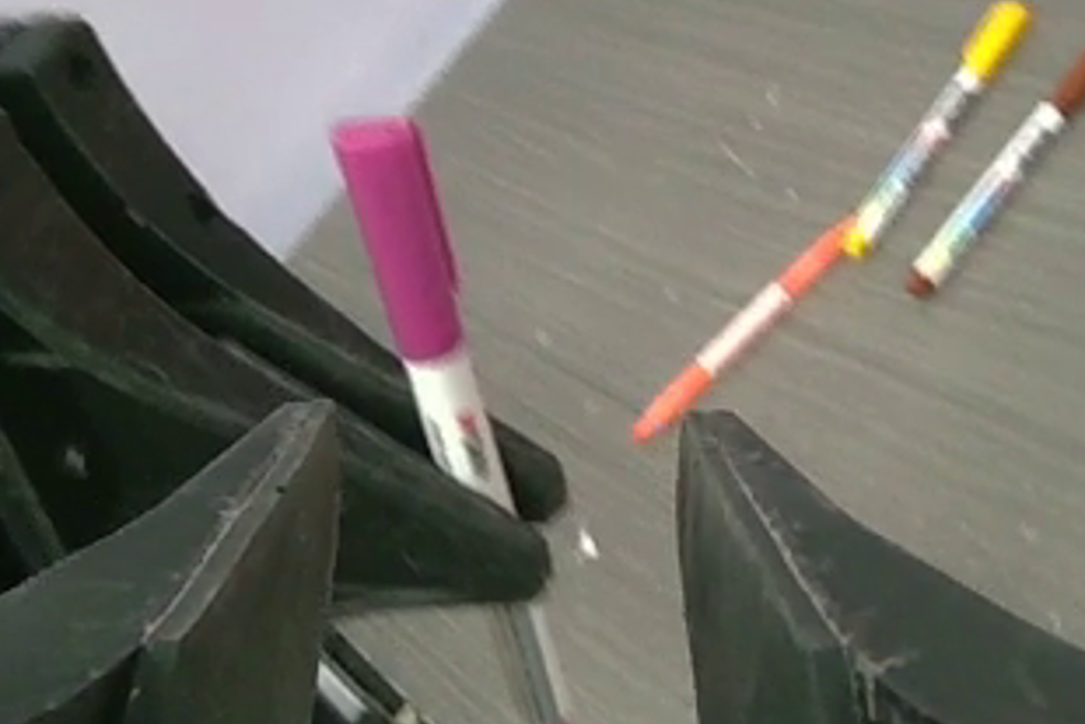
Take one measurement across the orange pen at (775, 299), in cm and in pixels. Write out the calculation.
Real size ~ 13.4 cm
Opposite edges: (636, 439), (853, 222)
Size in the image = sqrt((853 - 636)**2 + (439 - 222)**2) = 307 px
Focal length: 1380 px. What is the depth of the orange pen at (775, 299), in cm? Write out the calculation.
Depth = focal length * real size / size in the image = 1380 * 13.4 / 307 = 60.2 cm
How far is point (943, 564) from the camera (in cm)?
49.8
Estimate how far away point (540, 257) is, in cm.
70.6
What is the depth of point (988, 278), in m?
0.556
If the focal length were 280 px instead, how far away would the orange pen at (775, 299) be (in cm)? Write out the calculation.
Depth = focal length * real size / size in the image = 280 * 13.4 / 307 = 12.2 cm
